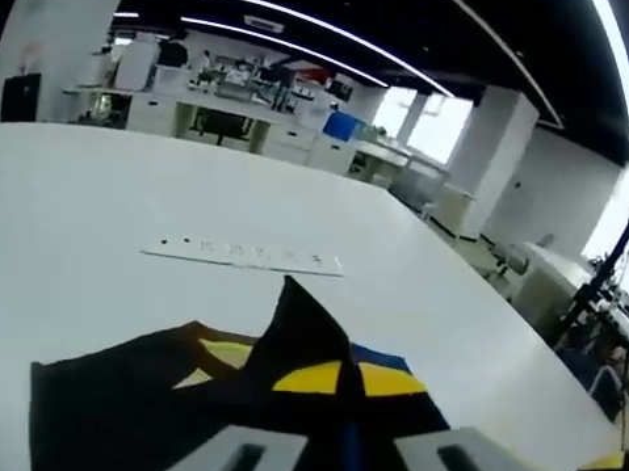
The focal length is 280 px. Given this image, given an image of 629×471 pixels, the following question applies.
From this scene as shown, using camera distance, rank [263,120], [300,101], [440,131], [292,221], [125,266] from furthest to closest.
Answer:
[440,131], [300,101], [263,120], [292,221], [125,266]

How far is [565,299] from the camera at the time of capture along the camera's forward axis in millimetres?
1435

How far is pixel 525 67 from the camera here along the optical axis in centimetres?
230.7

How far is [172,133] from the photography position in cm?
190.2

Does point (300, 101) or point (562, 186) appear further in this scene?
point (562, 186)

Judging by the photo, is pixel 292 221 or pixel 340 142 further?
pixel 340 142

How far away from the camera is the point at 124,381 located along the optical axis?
0.528 feet

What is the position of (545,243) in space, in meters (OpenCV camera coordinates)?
(2.545, 0.050, 2.301)

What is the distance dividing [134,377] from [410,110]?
6.622 metres

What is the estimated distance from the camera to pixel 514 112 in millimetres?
3079

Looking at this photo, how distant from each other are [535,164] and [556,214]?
1.005m

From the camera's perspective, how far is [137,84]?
5.088 ft

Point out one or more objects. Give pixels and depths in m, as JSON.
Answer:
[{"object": "white power strip", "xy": [242, 255], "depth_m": 0.380}]

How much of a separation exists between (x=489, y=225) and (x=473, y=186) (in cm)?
119.9

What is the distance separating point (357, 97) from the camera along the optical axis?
6084 mm

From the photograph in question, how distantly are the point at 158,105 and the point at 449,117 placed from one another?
5206 millimetres

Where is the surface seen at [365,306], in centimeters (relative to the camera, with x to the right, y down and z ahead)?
(7.0, 9.8, 37.2)

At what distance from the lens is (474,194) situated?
3656mm
